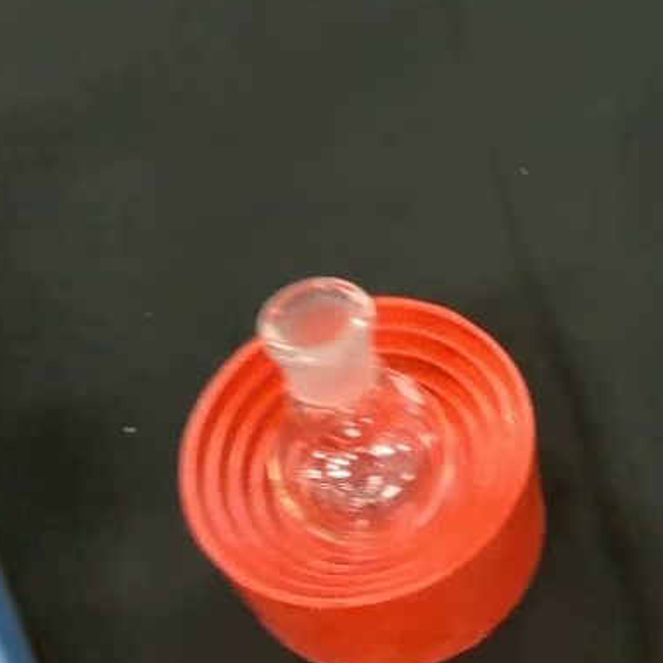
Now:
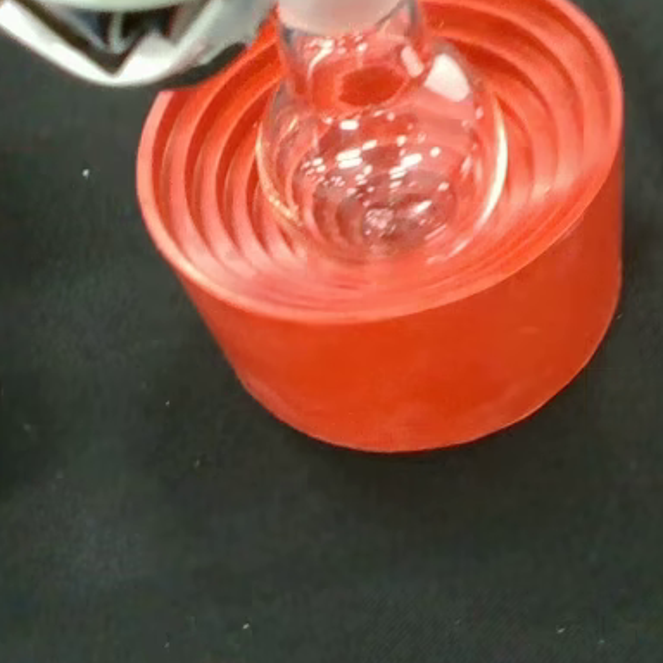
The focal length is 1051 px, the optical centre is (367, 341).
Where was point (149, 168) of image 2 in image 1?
[193, 471]
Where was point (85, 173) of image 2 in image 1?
[127, 430]
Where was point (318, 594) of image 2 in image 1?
out of view
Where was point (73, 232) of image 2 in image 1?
[119, 482]
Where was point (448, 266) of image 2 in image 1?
[413, 542]
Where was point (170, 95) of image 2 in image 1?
[204, 415]
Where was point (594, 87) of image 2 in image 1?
[513, 411]
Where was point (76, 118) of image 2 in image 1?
[118, 381]
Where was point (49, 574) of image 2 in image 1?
out of view
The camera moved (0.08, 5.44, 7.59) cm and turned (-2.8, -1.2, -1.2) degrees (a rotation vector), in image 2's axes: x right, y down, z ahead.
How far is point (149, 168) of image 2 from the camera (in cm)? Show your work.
Match in image 1: (193, 471)
Lens distortion: small
Without the rotation = (193, 471) rotated by (2.8, 1.2, 1.2) degrees = (214, 415)
Parallax in y = 415 - 168 = 247 px
Pixels from centre = 415 - 341 = 74 px
Depth = (focal length × move down - pixels from centre × move ahead) / parallax = (1051 × 5.44 - 74 × 7.59) / 247 = (5717.44 - 561.66) / 247 = 5155.78 / 247 = 20.9 cm
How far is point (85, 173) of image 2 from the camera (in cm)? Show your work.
Match in image 1: (127, 430)
Lens distortion: small
Without the rotation = (127, 430) rotated by (2.8, 1.2, 1.2) degrees = (149, 373)
Parallax in y = 373 - 173 = 200 px
Pixels from centre = 373 - 341 = 32 px
Depth = (focal length × move down - pixels from centre × move ahead) / parallax = (1051 × 5.44 - 32 × 7.59) / 200 = (5717.44 - 242.88) / 200 = 5474.56 / 200 = 27.4 cm
